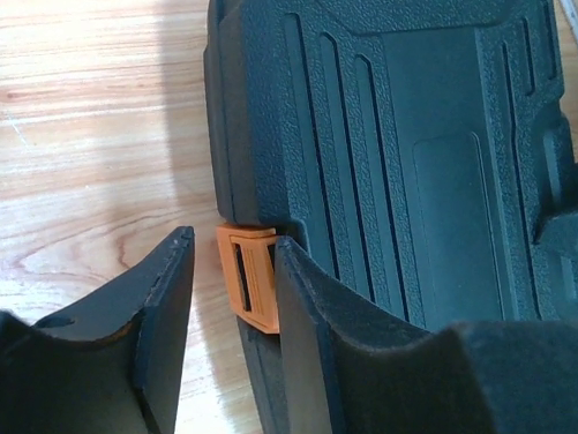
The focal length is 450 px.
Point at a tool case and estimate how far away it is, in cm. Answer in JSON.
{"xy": [388, 125], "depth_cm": 15.4}
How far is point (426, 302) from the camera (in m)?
0.157
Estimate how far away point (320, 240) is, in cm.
14.7
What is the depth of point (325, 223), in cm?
14.8
